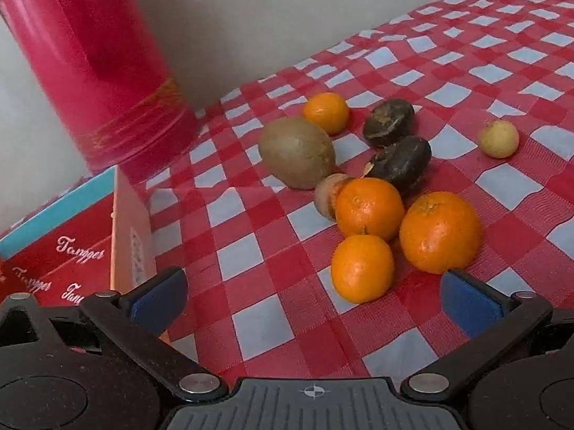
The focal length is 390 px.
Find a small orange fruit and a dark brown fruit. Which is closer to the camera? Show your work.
Small orange fruit: pixel (328, 108), depth ≈ 32.7 cm
Dark brown fruit: pixel (388, 123), depth ≈ 28.3 cm
Depths: 28.3 < 32.7
Closer: dark brown fruit
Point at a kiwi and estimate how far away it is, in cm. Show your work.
Position in the image: (295, 149)
Edge pixels: (270, 173), (322, 129)
Size in the image = sqrt((322 - 270)^2 + (173 - 129)^2) = 68 px
Actual size ≈ 4.8 cm
Distance from the camera = focal length * actual size / size in the image = 390 * 4.8 / 68 = 27.5 cm
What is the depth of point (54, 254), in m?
0.31
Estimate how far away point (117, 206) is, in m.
0.25
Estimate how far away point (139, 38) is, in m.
0.38
